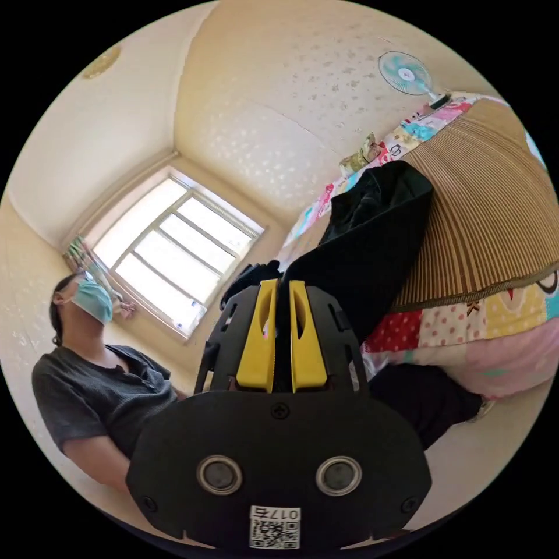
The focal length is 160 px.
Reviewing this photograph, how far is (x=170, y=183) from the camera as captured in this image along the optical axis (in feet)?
8.242

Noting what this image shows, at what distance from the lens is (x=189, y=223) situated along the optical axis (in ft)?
8.137

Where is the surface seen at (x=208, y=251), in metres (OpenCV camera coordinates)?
(-1.129, -0.550, 2.527)

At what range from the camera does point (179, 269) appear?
228.0 centimetres

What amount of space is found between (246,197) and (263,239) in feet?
2.988

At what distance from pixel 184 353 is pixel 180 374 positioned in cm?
34.2

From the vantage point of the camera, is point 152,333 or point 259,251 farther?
point 259,251

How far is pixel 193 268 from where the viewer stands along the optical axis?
236.2cm

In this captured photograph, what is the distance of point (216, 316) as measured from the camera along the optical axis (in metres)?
2.146

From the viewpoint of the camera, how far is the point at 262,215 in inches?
108.32

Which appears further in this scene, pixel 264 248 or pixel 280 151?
pixel 264 248

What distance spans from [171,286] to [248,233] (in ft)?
5.227

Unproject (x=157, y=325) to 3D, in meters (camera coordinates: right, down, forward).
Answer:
(-1.639, 0.546, 1.848)

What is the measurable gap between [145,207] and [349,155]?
11.026 feet

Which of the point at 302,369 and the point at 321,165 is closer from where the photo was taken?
the point at 302,369

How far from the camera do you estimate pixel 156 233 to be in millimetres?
2227

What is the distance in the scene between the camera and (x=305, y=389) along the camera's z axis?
5.8cm

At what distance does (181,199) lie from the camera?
249.1cm

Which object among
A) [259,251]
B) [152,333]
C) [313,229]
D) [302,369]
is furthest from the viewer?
[259,251]

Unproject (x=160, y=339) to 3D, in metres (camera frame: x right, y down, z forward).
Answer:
(-1.592, 0.734, 1.825)

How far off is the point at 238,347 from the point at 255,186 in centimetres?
294.4

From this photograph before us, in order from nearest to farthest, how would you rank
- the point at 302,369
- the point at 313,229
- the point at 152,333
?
the point at 302,369
the point at 313,229
the point at 152,333

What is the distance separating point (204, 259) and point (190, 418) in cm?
272.1
